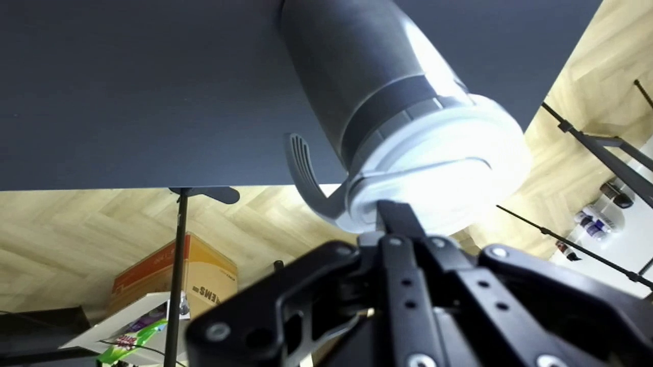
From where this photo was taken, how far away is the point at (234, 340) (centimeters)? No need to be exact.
Maybe 8 centimeters.
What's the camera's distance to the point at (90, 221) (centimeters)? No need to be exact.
Depth: 136 centimeters.
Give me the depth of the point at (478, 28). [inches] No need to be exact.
It's 16 inches away.
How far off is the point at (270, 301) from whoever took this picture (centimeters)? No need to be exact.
Close to 10 centimeters.
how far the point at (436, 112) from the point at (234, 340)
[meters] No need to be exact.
Somewhere around 0.11 meters.
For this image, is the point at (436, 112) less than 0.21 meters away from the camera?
yes
